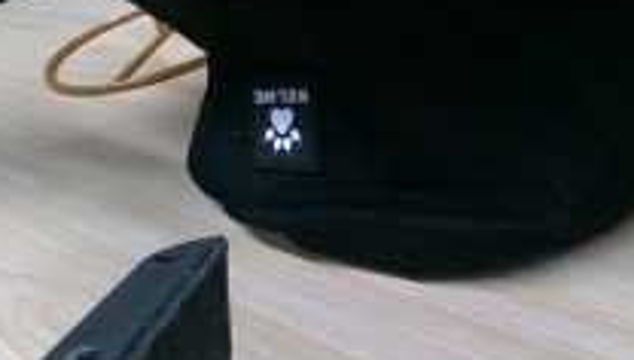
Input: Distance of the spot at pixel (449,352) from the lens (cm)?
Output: 17.6 centimetres or so.
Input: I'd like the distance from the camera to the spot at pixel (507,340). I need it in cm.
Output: Looks like 17.4 centimetres.
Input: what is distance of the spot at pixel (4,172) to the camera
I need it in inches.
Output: That's 14.2 inches.
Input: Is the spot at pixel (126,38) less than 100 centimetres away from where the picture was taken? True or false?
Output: true
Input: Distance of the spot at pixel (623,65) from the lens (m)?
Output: It's about 0.175 metres away.
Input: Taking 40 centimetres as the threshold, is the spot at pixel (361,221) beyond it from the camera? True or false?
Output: false
